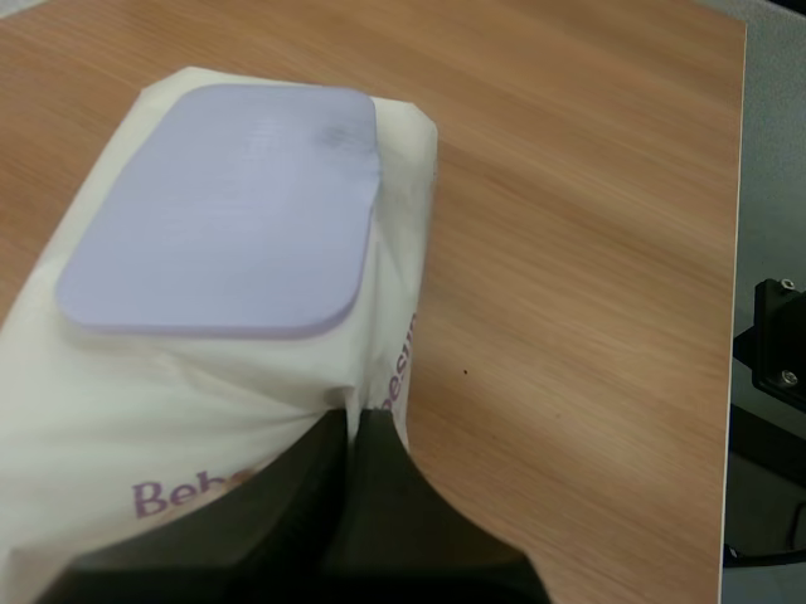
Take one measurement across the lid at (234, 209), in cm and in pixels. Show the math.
Real span ≈ 7.3 cm
Endpoints: (104, 203), (370, 216)
Span in pixels = √((370 - 104)² + (216 - 203)²) = 266 px
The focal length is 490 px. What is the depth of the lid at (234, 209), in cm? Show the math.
Distance from the camera = focal length · real span / span in pixels = 490 · 7.3 / 266 = 13.4 cm
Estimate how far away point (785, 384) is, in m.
0.252
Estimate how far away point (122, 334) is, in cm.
10.7
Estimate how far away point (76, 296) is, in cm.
11.0
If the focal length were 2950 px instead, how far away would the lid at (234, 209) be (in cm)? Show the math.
Distance from the camera = focal length · real span / span in pixels = 2950 · 7.3 / 266 = 81.0 cm
